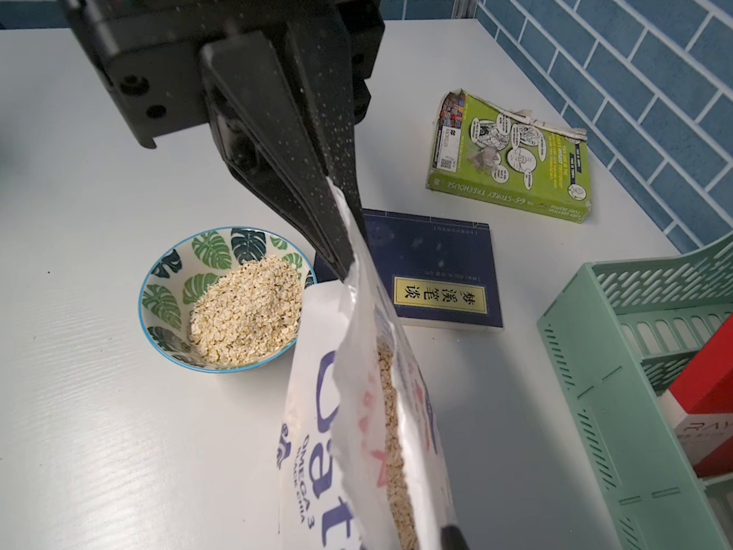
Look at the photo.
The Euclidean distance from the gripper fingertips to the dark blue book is 0.325 metres.
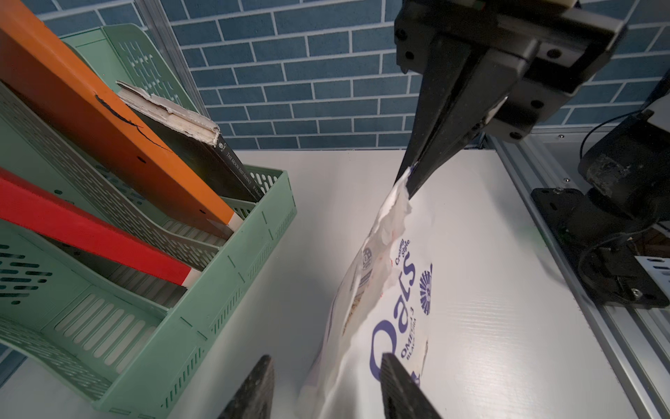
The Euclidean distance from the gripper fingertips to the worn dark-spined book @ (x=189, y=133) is 0.247 metres.
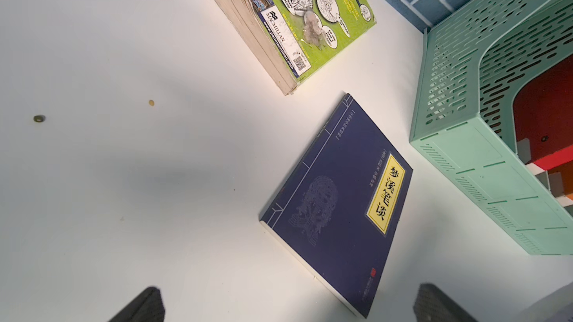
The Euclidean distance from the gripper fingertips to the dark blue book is 0.166 metres.
